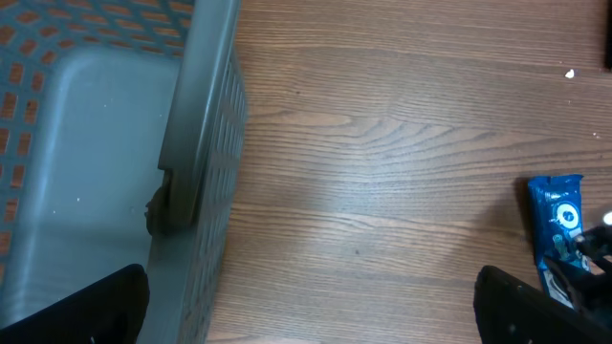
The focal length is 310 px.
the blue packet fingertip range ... 16in
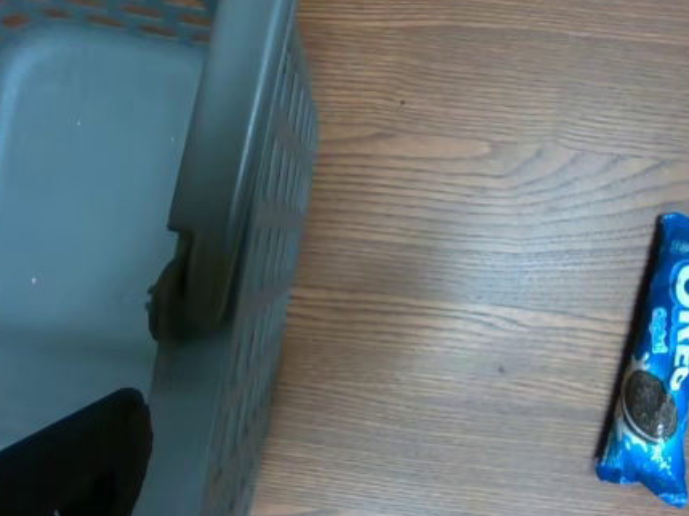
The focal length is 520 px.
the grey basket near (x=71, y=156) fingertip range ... 15in
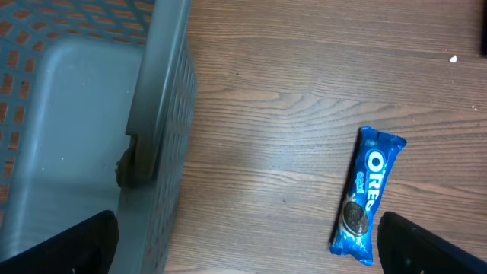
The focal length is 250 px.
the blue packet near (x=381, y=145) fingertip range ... 13in
